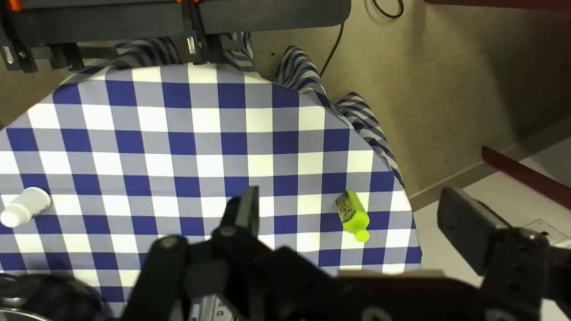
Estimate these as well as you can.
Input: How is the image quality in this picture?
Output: Slightly soft, but clear enough.
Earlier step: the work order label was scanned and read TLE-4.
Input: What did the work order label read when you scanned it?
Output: The work order label read TLE-4.
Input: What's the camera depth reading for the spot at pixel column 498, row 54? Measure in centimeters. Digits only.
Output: 132.5
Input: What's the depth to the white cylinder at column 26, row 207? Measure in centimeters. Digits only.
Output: 53.1
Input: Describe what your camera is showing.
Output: A table covered with a blue and white checkered cloth is seen from above, with a small white container on the left, a bright green bottle on the right, and dark gripper parts in the foreground.
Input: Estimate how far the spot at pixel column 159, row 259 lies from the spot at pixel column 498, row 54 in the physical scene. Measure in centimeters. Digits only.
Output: 158.9
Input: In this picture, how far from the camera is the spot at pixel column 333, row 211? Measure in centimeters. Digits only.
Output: 61.2
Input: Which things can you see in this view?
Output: I can see a checkered cloth, a white container, a green bottle, a dark bar with clamps, a cable and black gripper parts.
